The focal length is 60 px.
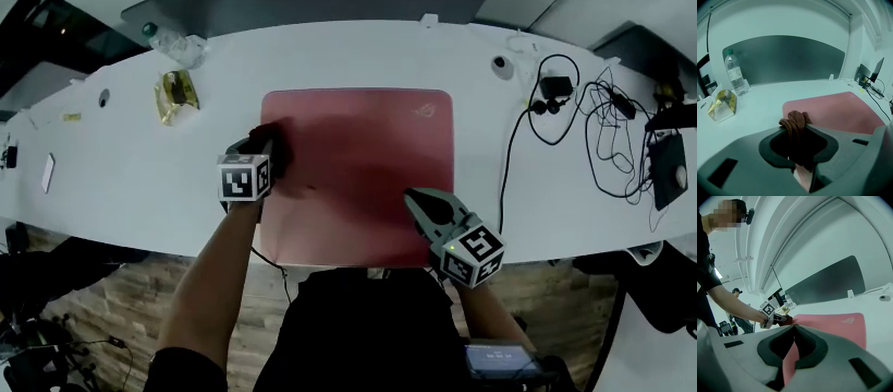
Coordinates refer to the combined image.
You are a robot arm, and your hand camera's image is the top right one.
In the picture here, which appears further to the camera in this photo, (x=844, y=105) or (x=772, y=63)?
(x=772, y=63)

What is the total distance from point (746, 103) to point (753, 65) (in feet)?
0.613

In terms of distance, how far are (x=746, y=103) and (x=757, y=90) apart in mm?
96

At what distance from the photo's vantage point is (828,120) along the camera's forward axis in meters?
0.152

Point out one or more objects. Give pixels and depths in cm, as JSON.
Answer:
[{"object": "bunched-up brown cloth", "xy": [794, 121], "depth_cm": 10.1}]

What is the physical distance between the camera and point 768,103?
20.6 centimetres

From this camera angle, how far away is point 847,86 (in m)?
0.356

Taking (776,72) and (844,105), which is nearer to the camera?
(844,105)

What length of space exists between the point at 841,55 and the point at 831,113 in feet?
1.481

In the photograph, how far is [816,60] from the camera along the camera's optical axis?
0.980ft

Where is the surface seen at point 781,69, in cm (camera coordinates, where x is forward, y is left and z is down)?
(28.7, 7.4, -15.5)

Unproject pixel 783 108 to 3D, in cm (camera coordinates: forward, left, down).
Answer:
(18.8, 3.9, 3.5)

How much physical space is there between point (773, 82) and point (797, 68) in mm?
161

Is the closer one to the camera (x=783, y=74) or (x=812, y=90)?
(x=812, y=90)

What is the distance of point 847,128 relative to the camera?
0.405ft

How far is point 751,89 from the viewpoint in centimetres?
28.0

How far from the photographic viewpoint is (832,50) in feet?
0.874

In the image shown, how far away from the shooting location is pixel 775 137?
0.063m
